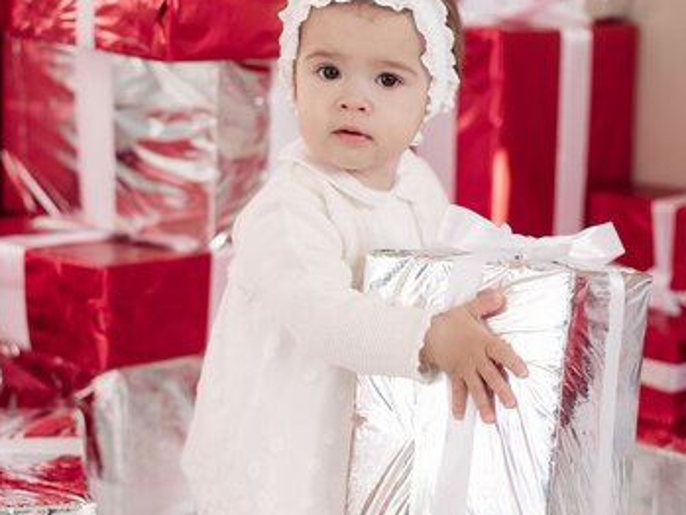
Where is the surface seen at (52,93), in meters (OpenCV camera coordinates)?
(-0.35, -0.20, 1.77)

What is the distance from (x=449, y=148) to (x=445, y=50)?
20.6 inches

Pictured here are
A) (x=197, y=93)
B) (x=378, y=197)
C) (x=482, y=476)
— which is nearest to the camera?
(x=482, y=476)

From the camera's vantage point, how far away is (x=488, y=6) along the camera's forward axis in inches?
77.7

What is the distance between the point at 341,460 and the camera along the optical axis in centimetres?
131

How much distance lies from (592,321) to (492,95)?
28.8 inches

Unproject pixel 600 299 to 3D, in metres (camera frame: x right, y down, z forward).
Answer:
(0.20, 0.03, 1.14)

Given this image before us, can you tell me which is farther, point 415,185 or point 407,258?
point 415,185

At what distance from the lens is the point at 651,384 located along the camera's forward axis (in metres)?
1.72

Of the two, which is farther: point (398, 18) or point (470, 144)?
point (470, 144)

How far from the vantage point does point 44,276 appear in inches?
64.1

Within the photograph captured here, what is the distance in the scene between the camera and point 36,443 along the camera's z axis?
1.40 m

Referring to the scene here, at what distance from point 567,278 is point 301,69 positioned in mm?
347

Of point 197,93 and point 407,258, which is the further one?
point 197,93

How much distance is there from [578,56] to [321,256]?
0.74 metres

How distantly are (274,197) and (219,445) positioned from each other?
24 centimetres

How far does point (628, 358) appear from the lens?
1.18 m

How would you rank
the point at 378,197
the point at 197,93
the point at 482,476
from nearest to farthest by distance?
the point at 482,476, the point at 378,197, the point at 197,93

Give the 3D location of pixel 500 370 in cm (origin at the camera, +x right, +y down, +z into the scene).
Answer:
(12, 9, 113)

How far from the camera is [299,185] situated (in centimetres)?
133

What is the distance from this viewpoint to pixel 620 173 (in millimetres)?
1993

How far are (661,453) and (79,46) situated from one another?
2.58 ft

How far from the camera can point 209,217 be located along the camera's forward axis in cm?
164
